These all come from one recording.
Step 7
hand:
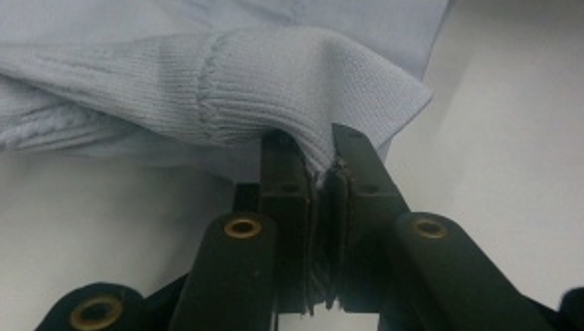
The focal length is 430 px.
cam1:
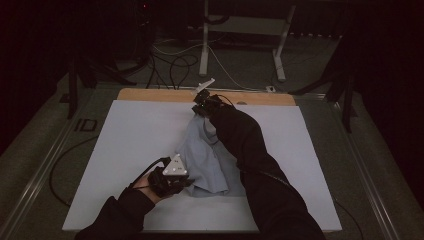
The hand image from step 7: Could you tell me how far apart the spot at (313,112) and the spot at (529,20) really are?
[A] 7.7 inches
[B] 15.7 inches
[A]
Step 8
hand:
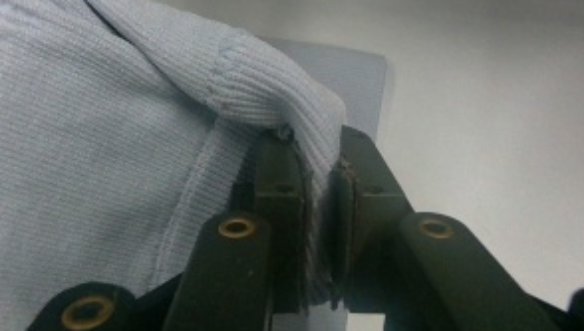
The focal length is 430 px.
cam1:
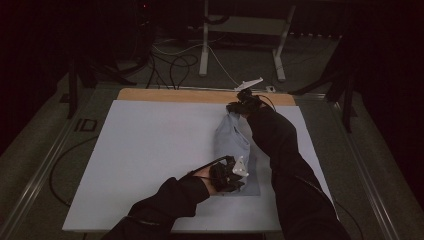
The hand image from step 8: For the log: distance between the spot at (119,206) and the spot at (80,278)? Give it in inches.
1.1 inches
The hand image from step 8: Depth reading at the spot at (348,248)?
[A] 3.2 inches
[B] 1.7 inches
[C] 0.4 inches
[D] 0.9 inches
[A]
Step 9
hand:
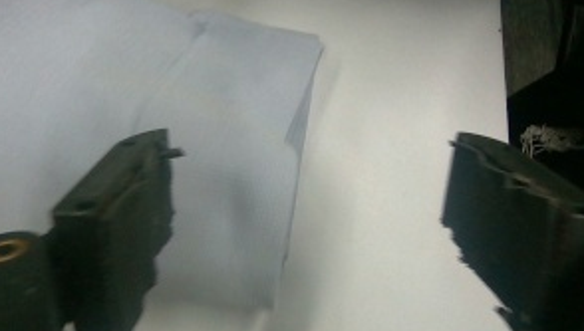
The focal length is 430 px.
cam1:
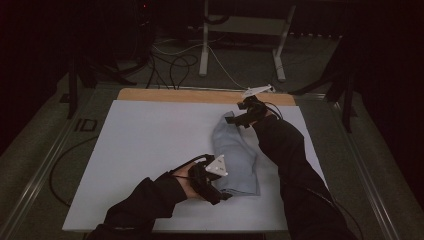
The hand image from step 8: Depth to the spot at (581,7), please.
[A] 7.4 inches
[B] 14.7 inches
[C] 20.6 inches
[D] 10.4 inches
[A]
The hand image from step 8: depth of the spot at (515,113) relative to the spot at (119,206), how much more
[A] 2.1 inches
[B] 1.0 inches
[B]
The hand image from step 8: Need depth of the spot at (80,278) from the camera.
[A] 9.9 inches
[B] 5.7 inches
[B]
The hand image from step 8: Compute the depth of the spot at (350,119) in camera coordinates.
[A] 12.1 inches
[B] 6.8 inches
[B]
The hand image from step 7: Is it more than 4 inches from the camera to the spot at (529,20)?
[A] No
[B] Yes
[B]
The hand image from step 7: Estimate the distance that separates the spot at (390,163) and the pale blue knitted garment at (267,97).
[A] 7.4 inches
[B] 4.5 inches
[B]
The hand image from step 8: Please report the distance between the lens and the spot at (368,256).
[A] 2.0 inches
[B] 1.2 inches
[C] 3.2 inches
[C]
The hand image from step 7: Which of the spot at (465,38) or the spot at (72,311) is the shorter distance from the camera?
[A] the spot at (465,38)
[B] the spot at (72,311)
[B]
